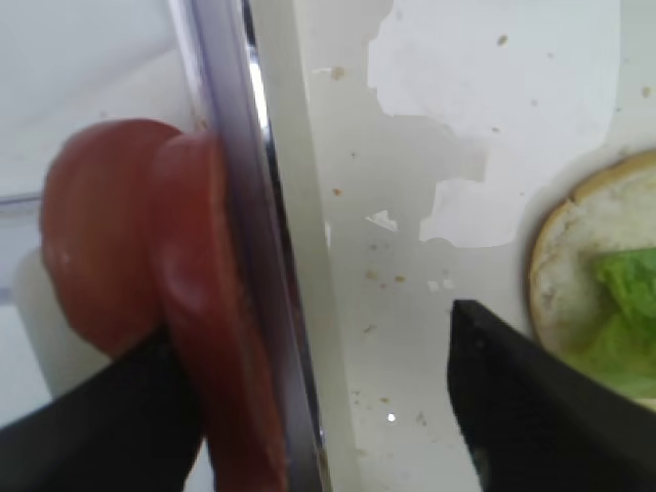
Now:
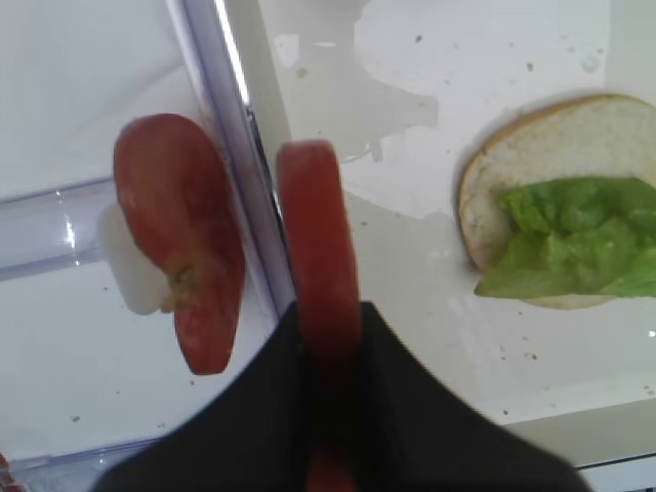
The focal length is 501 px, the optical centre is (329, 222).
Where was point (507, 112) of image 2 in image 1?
[607, 149]
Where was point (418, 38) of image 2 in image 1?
[501, 40]
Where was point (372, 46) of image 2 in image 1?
[438, 44]
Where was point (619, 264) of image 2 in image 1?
out of view
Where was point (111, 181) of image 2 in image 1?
hidden
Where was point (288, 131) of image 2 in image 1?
[311, 150]
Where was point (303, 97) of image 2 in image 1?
[336, 106]
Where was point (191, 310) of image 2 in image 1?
hidden
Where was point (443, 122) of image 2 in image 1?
[520, 155]
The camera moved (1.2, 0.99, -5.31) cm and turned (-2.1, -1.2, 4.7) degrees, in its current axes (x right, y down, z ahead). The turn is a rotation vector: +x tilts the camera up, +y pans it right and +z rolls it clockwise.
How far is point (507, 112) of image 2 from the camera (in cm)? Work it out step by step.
Match in image 1: (607, 149)
Lens distortion: small
Without the rotation = (607, 149) rotated by (2.1, 1.2, -4.7) degrees = (615, 106)
Disparity in x = 615 − 507 = 108 px
Pixels from centre = 615 − 329 = 286 px
Depth = (focal length × move right − pixels from centre × move ahead) ÷ disparity = (501 × 1.2 − 286 × (-5.31)) ÷ 108 = (601.2 − (-1518.66)) ÷ 108 = 2119.86 ÷ 108 = 19.6 cm
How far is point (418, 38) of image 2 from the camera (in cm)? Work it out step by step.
Match in image 1: (501, 40)
Lens distortion: small
Without the rotation = (501, 40) rotated by (2.1, 1.2, -4.7) degrees = (499, 3)
Disparity in x = 499 − 418 = 81 px
Pixels from centre = 499 − 329 = 170 px
Depth = (focal length × move right − pixels from centre × move ahead) ÷ disparity = (501 × 1.2 − 170 × (-5.31)) ÷ 81 = (601.2 − (-902.7)) ÷ 81 = 1503.9 ÷ 81 = 18.6 cm
